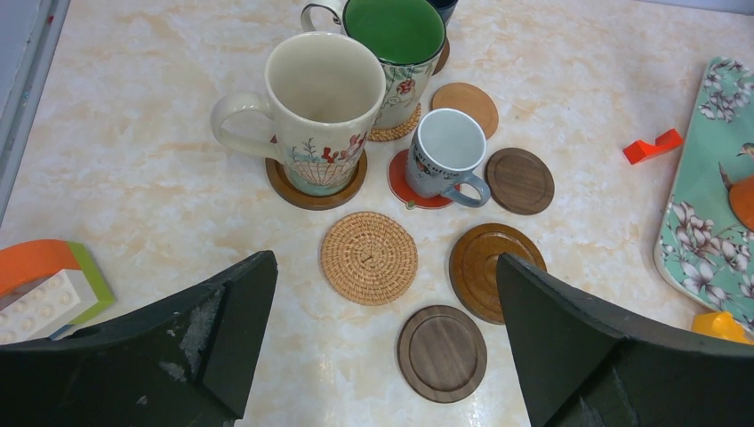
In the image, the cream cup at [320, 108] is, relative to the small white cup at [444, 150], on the left.
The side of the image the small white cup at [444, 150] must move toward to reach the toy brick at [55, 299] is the left.
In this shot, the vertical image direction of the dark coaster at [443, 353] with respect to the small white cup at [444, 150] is down.
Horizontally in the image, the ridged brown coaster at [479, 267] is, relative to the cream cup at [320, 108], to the right.
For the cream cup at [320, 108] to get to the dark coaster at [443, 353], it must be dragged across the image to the right.
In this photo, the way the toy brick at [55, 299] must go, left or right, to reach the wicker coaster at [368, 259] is right.
